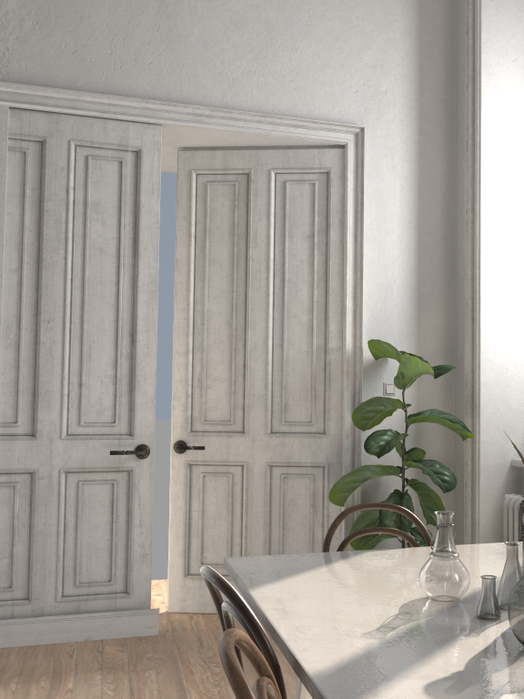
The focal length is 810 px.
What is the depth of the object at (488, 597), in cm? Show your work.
Edge pixels: (488, 574), (488, 619)
Real size ≈ 10.7 cm
Apparent size = 619 - 574 = 45 px
Depth = focal length * real size / apparent size = 810 * 10.7 / 45 = 192.6 cm
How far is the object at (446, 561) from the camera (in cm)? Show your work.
Edge pixels: (444, 511), (444, 601)
Real size ≈ 23.1 cm
Apparent size = 601 - 511 = 90 px
Depth = focal length * real size / apparent size = 810 * 23.1 / 90 = 207.9 cm
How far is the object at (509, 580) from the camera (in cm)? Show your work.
Edge pixels: (517, 541), (504, 610)
Real size ≈ 17.1 cm
Apparent size = sqrt((517 - 504)^2 + (610 - 541)^2) = 70 px
Depth = focal length * real size / apparent size = 810 * 17.1 / 70 = 197.9 cm
